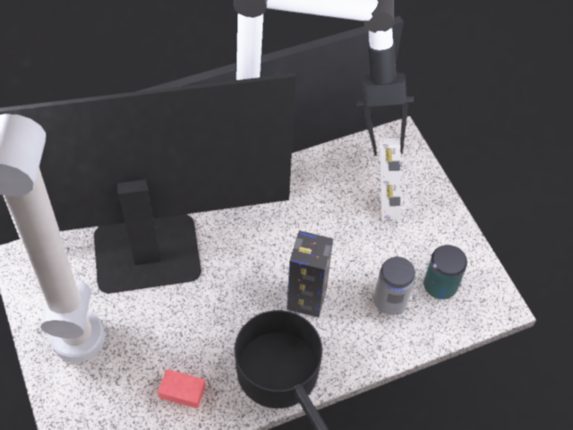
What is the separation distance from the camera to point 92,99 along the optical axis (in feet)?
4.841

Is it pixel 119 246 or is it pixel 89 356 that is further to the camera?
pixel 119 246

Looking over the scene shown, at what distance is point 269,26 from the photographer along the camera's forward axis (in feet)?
11.667

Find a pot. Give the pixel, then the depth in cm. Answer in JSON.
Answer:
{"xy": [279, 361], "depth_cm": 178.5}

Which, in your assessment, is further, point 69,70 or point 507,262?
point 69,70

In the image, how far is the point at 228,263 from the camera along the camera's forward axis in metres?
1.909

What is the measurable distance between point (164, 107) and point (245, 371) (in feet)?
1.867

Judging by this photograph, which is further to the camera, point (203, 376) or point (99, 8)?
point (99, 8)

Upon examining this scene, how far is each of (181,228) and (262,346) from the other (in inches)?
12.97

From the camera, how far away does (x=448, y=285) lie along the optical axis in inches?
71.55

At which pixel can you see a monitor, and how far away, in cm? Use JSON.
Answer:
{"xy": [160, 169], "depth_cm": 166.8}

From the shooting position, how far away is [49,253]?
1.464 metres

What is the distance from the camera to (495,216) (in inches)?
121.55

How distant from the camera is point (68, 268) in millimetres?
1551

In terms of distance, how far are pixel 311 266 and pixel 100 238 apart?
515mm

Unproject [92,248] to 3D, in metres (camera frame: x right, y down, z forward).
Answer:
(-0.420, 0.073, 1.922)

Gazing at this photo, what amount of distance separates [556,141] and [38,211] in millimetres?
2368

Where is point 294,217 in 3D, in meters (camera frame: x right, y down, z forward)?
(0.017, 0.005, 1.978)

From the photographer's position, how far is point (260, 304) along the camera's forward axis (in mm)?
1859
